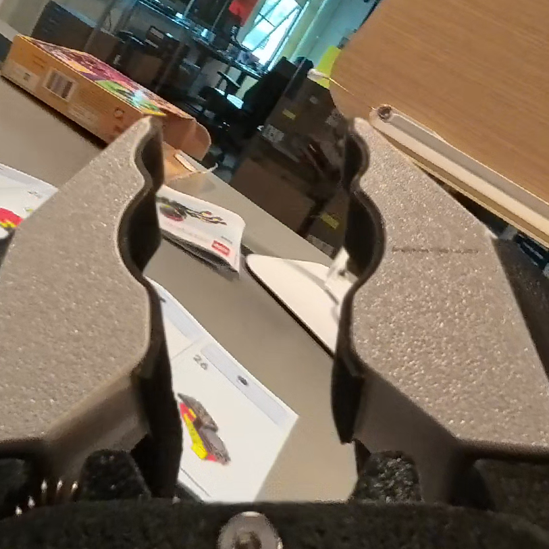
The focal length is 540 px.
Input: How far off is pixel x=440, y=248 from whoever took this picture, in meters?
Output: 0.093m
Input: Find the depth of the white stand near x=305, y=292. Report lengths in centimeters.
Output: 47.8cm
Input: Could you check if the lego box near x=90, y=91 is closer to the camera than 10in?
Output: No
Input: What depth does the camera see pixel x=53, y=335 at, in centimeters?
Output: 7.8cm
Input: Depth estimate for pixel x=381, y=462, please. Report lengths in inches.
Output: 2.7in
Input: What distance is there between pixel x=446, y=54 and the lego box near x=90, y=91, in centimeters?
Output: 32.3cm
